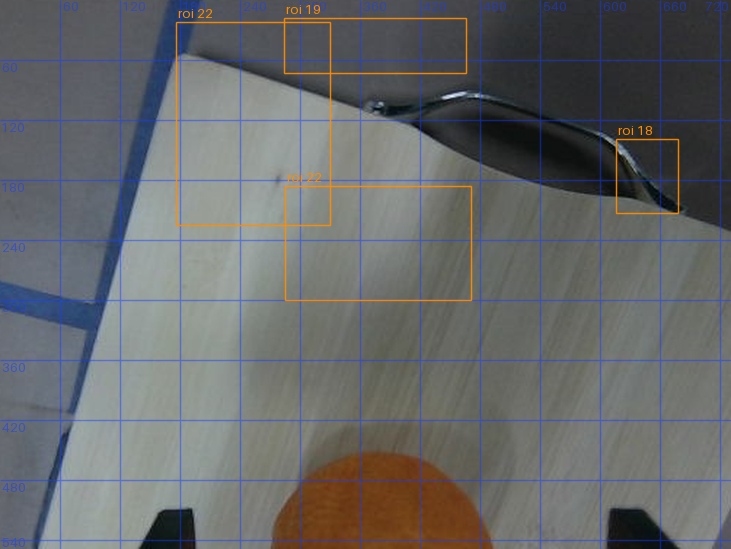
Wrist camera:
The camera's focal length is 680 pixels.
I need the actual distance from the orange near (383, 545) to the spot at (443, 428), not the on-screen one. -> 0.066 m
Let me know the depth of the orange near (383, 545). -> 0.183 m
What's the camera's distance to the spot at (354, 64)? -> 0.230 m
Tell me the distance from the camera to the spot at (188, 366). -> 0.232 m
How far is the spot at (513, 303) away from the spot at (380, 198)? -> 0.059 m
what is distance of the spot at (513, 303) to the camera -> 0.236 m
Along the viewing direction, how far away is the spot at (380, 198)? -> 0.228 m
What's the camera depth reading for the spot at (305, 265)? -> 0.229 m
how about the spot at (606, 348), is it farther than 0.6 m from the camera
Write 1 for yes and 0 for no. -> 0
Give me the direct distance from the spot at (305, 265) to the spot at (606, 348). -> 0.110 m
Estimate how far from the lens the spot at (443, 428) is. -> 0.242 m
